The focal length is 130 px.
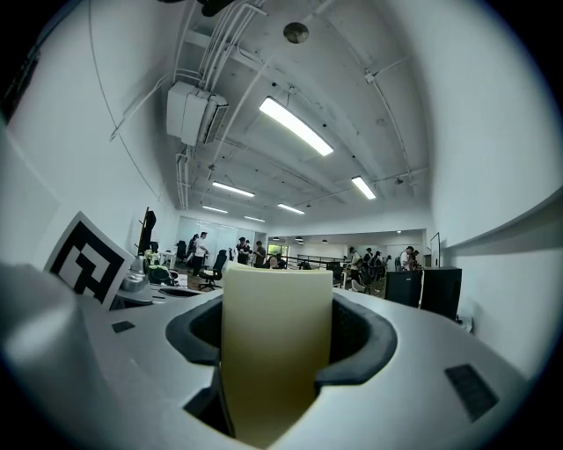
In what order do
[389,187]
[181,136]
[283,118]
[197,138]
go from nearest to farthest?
[283,118]
[181,136]
[197,138]
[389,187]

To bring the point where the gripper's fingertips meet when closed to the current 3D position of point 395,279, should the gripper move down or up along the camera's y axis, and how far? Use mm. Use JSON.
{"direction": "down", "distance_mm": 387}

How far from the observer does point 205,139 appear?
1.76 m

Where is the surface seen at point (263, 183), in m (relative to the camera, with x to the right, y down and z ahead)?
(-0.573, -1.350, 4.490)

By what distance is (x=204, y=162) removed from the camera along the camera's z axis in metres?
3.45

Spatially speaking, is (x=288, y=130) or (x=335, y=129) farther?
(x=288, y=130)

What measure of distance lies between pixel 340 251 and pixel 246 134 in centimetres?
501.7

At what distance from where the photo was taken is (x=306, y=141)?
5.499 feet

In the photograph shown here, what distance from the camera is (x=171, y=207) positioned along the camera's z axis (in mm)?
4300

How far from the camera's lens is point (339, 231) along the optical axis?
471.1 cm

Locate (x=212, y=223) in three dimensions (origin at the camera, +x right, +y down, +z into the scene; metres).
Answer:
(-2.934, 0.075, 5.406)

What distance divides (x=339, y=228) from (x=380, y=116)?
12.755 ft

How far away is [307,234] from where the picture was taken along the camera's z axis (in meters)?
5.68

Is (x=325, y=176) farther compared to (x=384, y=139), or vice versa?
(x=325, y=176)

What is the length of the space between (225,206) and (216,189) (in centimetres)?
87.6

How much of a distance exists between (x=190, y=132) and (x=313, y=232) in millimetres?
5219

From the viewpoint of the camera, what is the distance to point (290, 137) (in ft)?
7.69

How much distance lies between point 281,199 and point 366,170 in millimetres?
3484

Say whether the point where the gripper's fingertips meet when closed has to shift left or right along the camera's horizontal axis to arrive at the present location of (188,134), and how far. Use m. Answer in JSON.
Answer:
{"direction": "left", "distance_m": 1.383}

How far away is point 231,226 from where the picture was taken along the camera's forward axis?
5.50m

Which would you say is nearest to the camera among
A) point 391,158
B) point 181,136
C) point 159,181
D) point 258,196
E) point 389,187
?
point 181,136

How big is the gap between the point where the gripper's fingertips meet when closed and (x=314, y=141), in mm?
2010

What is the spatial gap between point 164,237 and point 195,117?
425.4cm

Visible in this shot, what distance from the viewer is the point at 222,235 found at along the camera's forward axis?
17.581 ft

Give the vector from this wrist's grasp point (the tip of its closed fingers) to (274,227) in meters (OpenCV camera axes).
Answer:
(-0.252, 0.176, 5.653)

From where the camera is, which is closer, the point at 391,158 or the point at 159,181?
the point at 391,158

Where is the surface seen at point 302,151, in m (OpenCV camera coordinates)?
(0.487, -1.545, 2.689)
